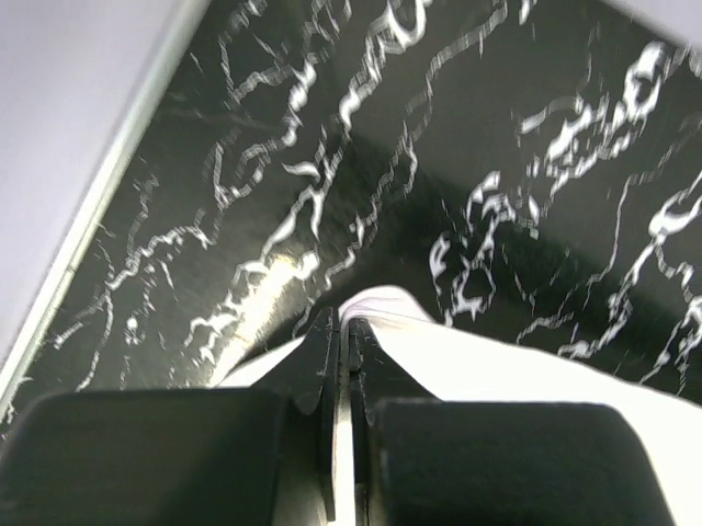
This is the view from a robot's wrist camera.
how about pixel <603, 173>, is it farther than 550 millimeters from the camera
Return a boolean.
False
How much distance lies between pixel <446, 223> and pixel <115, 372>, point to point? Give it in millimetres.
Close to 256 millimeters.
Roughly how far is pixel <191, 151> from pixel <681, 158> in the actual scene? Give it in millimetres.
It comes to 321 millimeters.
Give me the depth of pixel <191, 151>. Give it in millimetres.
Somewhere near 285 millimeters.
